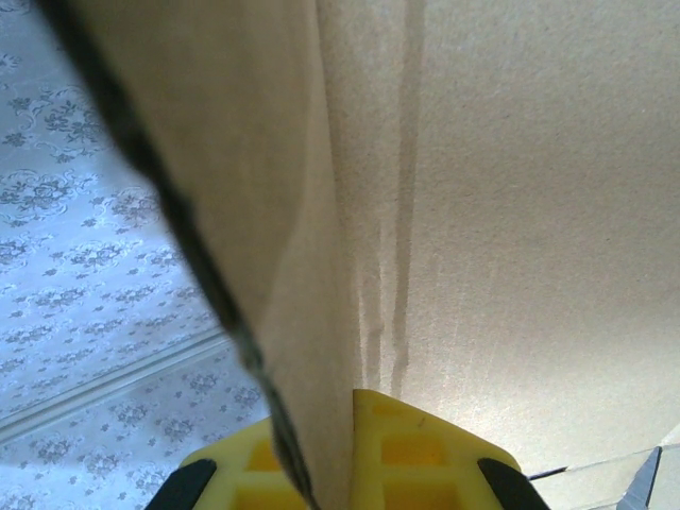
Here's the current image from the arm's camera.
The camera is separated from the spot at pixel (95, 164) by 343 millimeters.
The camera is separated from the spot at pixel (145, 197) by 403 millimeters.
The estimated depth of the spot at pixel (154, 384) from the camera is 756 millimeters.
The nearer to the camera, of the spot at pixel (88, 306) and the spot at pixel (40, 66), is the spot at pixel (40, 66).
Of the two, the spot at pixel (34, 341) and the spot at pixel (191, 442), the farther is the spot at pixel (191, 442).
Straight-line distance, the spot at pixel (40, 66) to the spot at pixel (145, 197): 156 millimeters.
